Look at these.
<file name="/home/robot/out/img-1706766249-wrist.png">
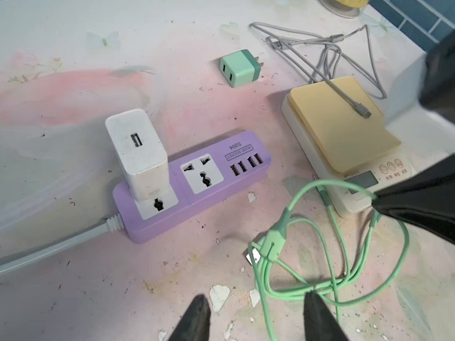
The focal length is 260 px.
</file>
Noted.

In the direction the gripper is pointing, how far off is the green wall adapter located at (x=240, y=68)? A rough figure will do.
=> 31 centimetres.
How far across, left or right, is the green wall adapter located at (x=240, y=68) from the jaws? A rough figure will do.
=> Left by 2 centimetres.
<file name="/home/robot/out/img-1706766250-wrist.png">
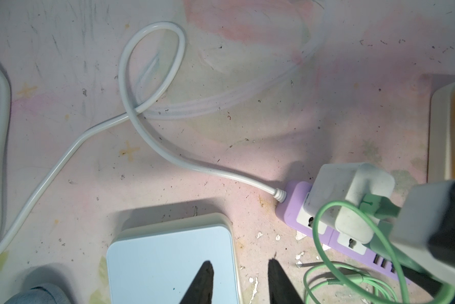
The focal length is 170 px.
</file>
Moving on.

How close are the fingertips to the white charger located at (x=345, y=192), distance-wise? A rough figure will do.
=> 9 centimetres.
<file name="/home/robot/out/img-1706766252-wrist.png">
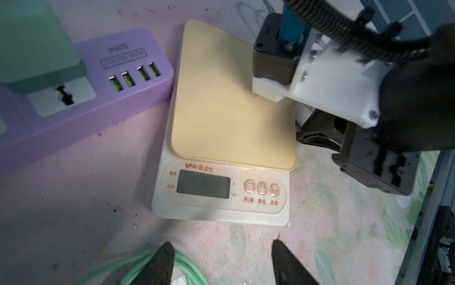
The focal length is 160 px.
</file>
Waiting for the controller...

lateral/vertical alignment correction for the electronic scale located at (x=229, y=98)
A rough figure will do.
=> Right by 1 centimetre and up by 6 centimetres.
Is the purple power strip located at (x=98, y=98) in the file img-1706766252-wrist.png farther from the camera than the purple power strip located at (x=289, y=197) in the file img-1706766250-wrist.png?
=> No.
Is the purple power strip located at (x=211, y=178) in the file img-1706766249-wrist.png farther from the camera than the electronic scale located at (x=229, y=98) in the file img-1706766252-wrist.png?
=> Yes.
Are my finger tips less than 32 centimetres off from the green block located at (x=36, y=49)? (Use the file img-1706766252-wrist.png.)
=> Yes.
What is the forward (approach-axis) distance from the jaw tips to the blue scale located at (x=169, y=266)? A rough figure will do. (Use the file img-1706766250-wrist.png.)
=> 5 centimetres.
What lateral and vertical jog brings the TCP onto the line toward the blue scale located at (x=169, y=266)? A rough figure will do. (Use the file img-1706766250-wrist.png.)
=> Left by 7 centimetres and down by 8 centimetres.
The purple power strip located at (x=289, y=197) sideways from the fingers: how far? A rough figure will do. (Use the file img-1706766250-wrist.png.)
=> Right by 5 centimetres.
